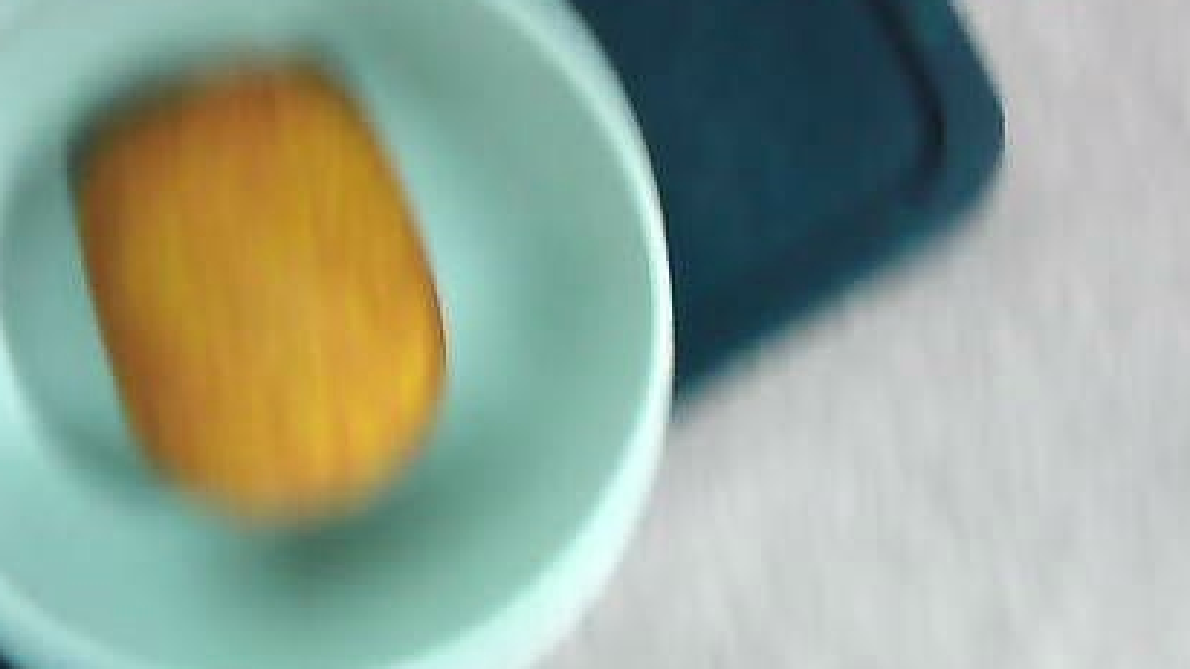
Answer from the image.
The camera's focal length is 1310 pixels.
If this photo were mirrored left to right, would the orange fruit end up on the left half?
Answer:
no
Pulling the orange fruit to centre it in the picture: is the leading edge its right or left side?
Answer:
right
